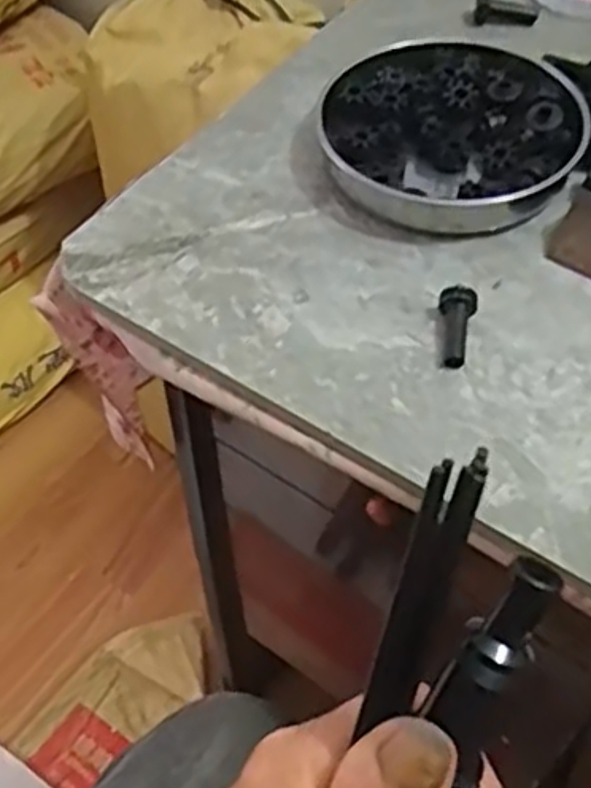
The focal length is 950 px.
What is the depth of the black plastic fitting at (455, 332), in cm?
43.7
